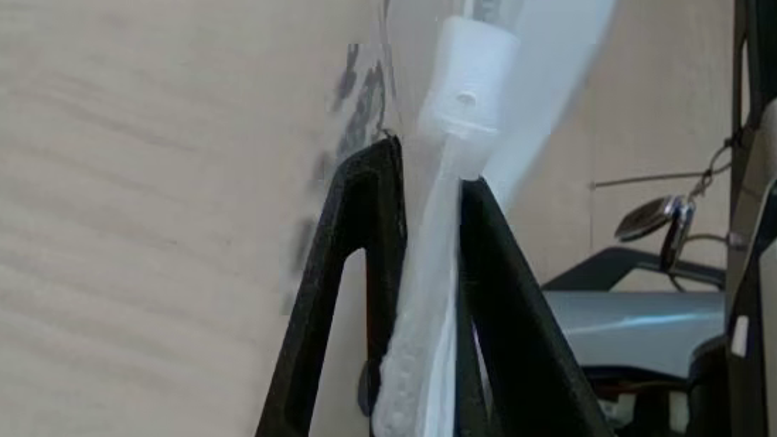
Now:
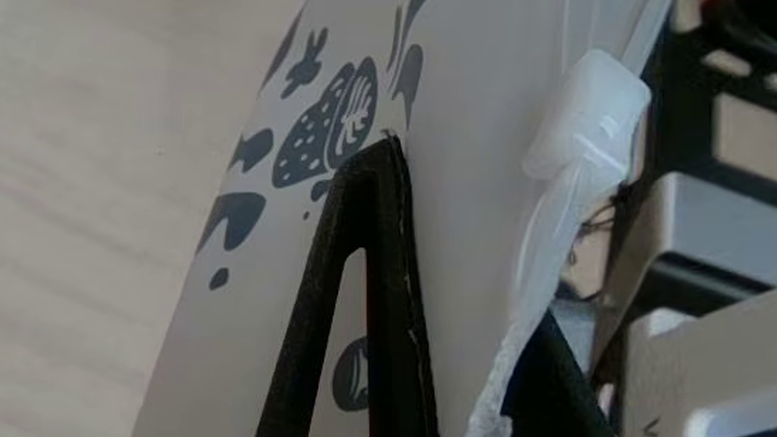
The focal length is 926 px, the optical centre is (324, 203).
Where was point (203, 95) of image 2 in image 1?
[226, 14]
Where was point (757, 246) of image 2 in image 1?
out of view
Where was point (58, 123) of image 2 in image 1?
[98, 49]
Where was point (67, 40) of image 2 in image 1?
out of view
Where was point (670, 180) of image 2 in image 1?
out of view
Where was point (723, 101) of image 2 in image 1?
out of view
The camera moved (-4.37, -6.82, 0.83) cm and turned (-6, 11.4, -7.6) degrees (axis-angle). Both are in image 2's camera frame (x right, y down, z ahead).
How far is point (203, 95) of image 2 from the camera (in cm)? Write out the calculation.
Same point in image 1: (226, 14)
Lens distortion: small
Corrected for the turn = (226, 14) rotated by (6, -11.4, 7.6) degrees = (63, -125)
Shift in y = -125 - 95 = -220 px
Pixels from centre = -125 - 203 = -328 px
Depth = (focal length * move down - pixels from centre * move ahead) / shift = (926 * (-6.82) - (-328) * 0.83) / (-220) = (-6315.32 - (-272.24)) / (-220) = -6043.08 / (-220) = 27.5 cm
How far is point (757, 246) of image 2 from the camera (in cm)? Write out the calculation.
Same point in image 1: out of view, so can't triangulate
Depth ≈ 52.5 cm
